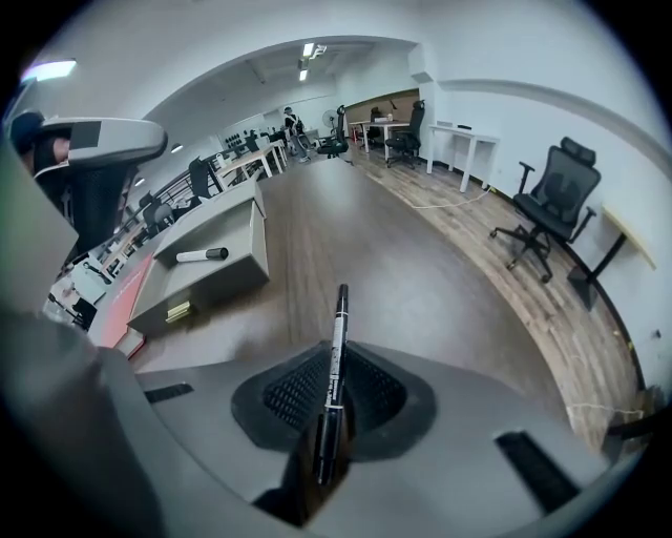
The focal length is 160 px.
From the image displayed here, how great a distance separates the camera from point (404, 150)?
221.7 centimetres

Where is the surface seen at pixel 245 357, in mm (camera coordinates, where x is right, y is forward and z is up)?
(-87, 122, -84)

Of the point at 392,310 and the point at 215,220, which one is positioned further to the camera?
the point at 215,220

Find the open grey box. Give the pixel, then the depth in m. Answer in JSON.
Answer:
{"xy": [205, 284], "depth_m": 0.141}

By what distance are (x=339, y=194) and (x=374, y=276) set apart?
19.8 cm

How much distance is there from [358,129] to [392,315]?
18.988 feet

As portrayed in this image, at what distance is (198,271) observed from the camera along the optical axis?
20.1cm

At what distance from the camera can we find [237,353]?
12.4 cm

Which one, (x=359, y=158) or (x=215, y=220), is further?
(x=359, y=158)

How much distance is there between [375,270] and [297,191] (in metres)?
0.28

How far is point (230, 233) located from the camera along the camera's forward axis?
0.819 ft

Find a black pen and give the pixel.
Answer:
(338, 315)

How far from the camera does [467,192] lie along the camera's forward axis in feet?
5.15

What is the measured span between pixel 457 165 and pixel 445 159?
25.6cm

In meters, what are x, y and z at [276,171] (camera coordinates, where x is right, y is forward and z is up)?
(-1.547, 3.432, 2.324)

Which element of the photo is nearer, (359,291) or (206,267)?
(359,291)

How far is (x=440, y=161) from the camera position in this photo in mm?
2175

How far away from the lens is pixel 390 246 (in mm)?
181

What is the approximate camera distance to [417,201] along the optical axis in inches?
61.58
